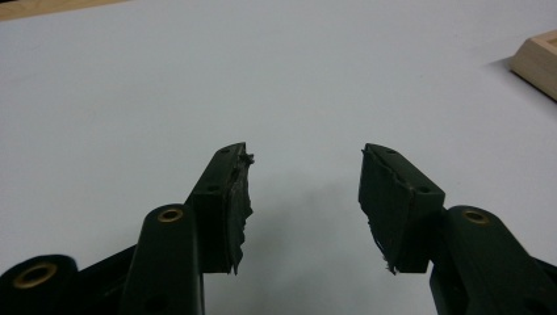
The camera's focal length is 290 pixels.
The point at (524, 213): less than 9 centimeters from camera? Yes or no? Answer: No
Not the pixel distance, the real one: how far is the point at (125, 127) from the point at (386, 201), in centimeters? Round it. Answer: About 19 centimeters
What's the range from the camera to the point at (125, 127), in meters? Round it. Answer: About 0.20 meters
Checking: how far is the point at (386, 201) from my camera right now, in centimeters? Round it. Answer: About 9 centimeters
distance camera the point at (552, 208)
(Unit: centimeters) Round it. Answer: About 17 centimeters
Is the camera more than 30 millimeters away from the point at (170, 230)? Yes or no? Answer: Yes
